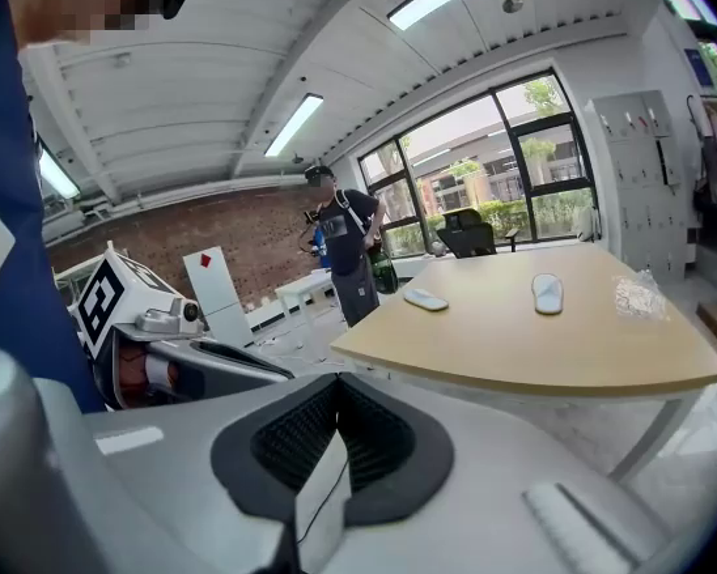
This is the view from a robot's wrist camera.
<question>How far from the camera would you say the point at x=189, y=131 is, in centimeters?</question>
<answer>137.2 cm</answer>
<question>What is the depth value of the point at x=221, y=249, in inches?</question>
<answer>108.5 in</answer>
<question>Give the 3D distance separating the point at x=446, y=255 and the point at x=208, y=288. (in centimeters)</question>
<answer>341.9 cm</answer>
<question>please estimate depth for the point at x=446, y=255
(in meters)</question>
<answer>2.922 m</answer>
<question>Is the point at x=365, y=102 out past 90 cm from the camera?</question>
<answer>Yes</answer>
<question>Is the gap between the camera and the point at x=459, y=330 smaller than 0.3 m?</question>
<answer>No</answer>
